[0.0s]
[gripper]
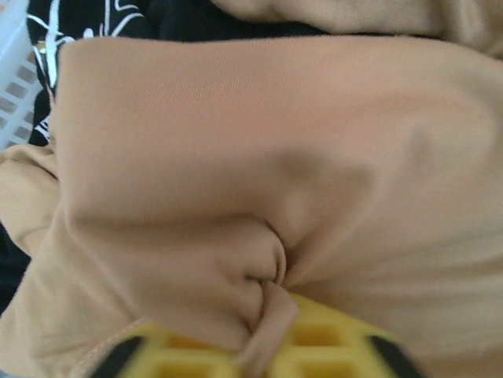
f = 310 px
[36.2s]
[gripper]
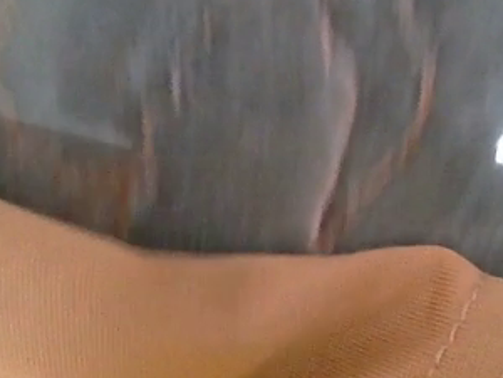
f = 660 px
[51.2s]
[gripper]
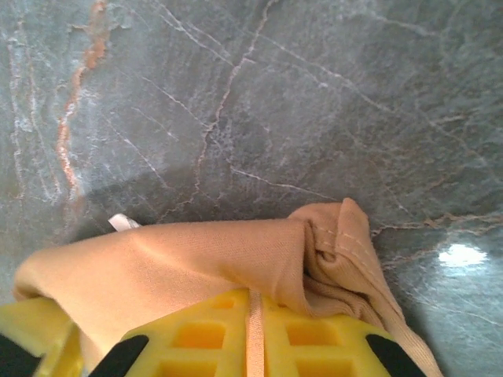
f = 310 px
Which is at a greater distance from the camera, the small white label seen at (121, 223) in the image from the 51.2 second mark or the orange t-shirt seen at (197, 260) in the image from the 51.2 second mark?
As for the small white label seen at (121, 223) in the image from the 51.2 second mark and the orange t-shirt seen at (197, 260) in the image from the 51.2 second mark, the farther away is the small white label.

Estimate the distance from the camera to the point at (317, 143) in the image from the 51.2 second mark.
Judging by eye, the point at (317, 143) in the image from the 51.2 second mark is 72 mm from the camera.

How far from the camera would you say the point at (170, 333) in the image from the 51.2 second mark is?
The camera sees the point at (170, 333) in the image from the 51.2 second mark at a depth of 65 mm.

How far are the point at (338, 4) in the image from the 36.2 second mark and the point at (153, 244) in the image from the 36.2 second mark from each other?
The vector from the point at (338, 4) in the image from the 36.2 second mark to the point at (153, 244) in the image from the 36.2 second mark has a length of 36 mm.

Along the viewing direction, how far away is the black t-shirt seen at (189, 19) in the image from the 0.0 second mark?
Along the camera's viewing axis, the black t-shirt seen at (189, 19) in the image from the 0.0 second mark is 106 mm out.

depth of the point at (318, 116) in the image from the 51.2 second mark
Along the camera's viewing axis, the point at (318, 116) in the image from the 51.2 second mark is 69 mm out.

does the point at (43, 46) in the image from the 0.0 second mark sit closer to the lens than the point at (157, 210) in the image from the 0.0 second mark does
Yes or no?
no

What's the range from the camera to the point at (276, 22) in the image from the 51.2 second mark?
The camera's distance to the point at (276, 22) in the image from the 51.2 second mark comes out to 64 mm.

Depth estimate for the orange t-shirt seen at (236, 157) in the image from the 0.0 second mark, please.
Relative to the camera, the orange t-shirt seen at (236, 157) in the image from the 0.0 second mark sits at a depth of 66 mm.

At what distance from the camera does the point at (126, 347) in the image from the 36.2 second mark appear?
The z-distance from the camera to the point at (126, 347) in the image from the 36.2 second mark is 83 mm.

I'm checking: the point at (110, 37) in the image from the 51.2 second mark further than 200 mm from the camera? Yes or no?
no

